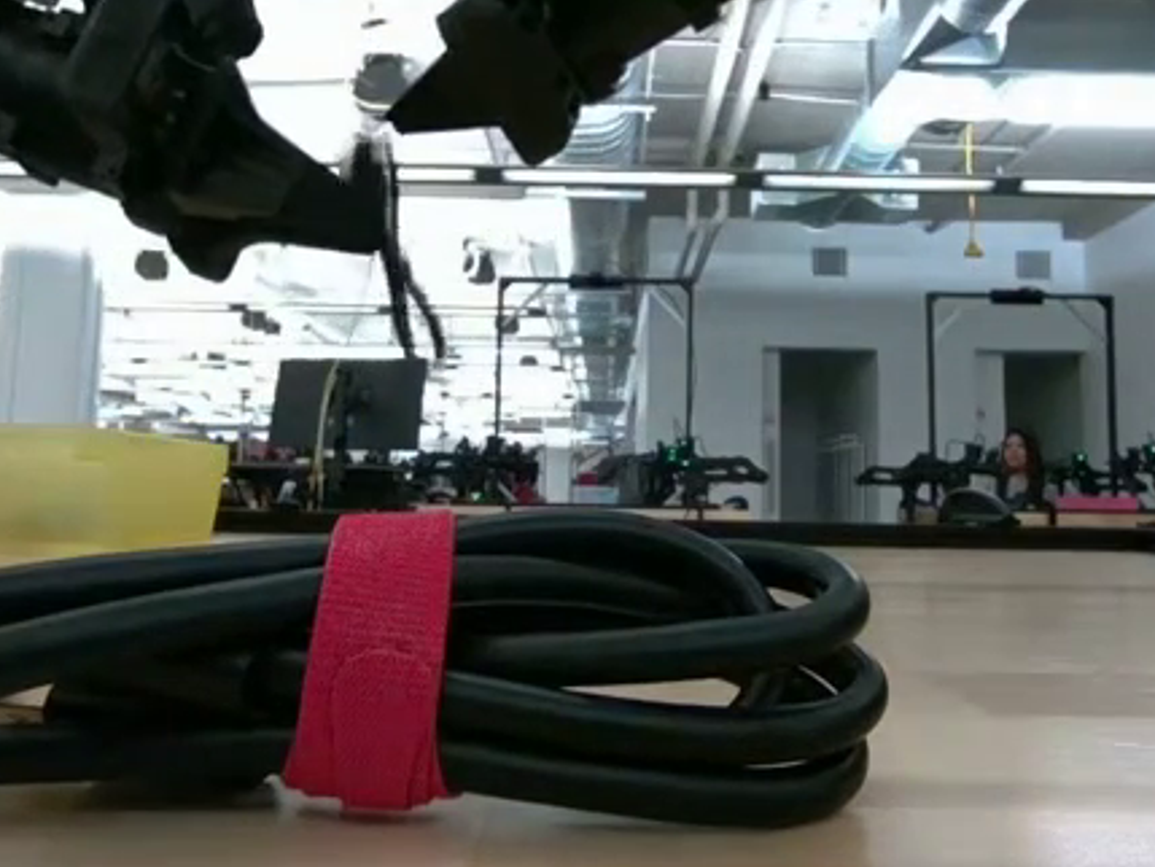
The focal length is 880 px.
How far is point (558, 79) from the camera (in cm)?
27.9
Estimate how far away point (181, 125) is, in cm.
32.8
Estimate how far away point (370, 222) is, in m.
0.370
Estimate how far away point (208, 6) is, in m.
0.360
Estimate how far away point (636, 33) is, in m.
0.330
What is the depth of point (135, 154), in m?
0.302
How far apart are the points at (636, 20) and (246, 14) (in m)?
0.185
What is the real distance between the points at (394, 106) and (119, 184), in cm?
11.4
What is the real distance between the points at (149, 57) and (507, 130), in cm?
11.9
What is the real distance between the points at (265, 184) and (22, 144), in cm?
9.6
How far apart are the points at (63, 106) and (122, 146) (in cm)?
1.9
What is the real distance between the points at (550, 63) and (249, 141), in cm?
14.7
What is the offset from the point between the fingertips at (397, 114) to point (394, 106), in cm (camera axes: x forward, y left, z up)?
-0.8, -0.1, 0.1
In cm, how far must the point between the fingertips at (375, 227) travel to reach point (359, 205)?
2.1
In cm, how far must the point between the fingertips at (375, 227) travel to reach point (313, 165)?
3.9
